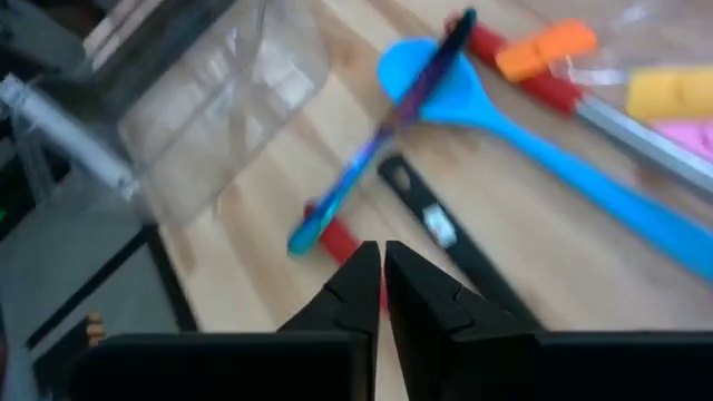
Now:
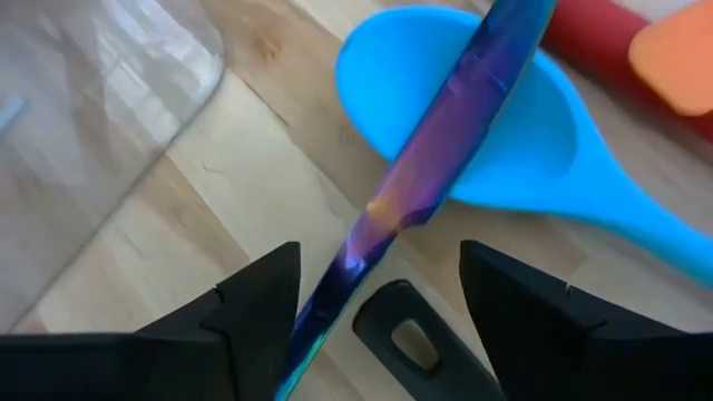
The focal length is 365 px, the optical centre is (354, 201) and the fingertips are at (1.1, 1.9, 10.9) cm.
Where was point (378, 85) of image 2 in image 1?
[394, 71]
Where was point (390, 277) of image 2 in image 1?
[395, 155]
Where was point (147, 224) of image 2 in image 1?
[288, 141]
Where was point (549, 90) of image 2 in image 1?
[464, 71]
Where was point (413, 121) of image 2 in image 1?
[407, 85]
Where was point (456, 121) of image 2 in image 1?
[419, 82]
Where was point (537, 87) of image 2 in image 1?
[460, 70]
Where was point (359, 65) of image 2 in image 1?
[386, 63]
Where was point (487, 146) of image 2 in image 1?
[435, 94]
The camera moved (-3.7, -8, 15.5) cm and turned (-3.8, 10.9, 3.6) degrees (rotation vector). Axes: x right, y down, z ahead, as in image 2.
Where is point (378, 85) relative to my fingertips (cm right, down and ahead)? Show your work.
In image 1: (394, 71)
Lens distortion: small
Without the rotation = (394, 71) rotated by (3.8, -10.9, -3.6) degrees = (315, 43)
Parallax in x = 315 - 378 = -63 px
Pixels from centre = 315 - 354 = -39 px
Depth = (focal length * move right - pixels from centre * move ahead) / parallax = (365 * (-3.7) - (-39) * 15.5) / (-63) = (-1350.5 - (-604.5)) / (-63) = -746 / (-63) = 11.8 cm
Right of the camera = (x - centre x) * depth / focal length = (378 - 354) * 11.8 / 365 = 0.8 cm
Down from the camera = (y - centre y) * depth / focal length = (85 - 201) * 11.8 / 365 = -3.8 cm
Offset = (right, down, depth) - fingertips = (0.8, -3.8, 11.8) - (1.1, 1.9, 10.9) = (-0.3, -5.7, 0.9) cm
Would closing now pinch that exact spot? no
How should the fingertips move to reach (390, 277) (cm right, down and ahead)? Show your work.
In image 1: (395, 155)
Lens distortion: small
Without the rotation = (395, 155) rotated by (3.8, -10.9, -3.6) degrees = (322, 130)
Parallax in y = 130 - 277 = -147 px
Pixels from centre = 130 - 201 = -71 px
Depth = (focal length * move down - pixels from centre * move ahead) / parallax = (365 * (-8) - (-71) * 15.5) / (-147) = (-2920 - (-1100.5)) / (-147) = -1819.5 / (-147) = 12.4 cm
Right of the camera = (x - centre x) * depth / focal length = (390 - 354) * 12.4 / 365 = 1.2 cm
Down from the camera = (y - centre y) * depth / focal length = (277 - 201) * 12.4 / 365 = 2.6 cm
Offset = (right, down, depth) - fingertips = (1.2, 2.6, 12.4) - (1.1, 1.9, 10.9) = (0.1, 0.7, 1.5) cm
Would closing now pinch that exact spot? maybe
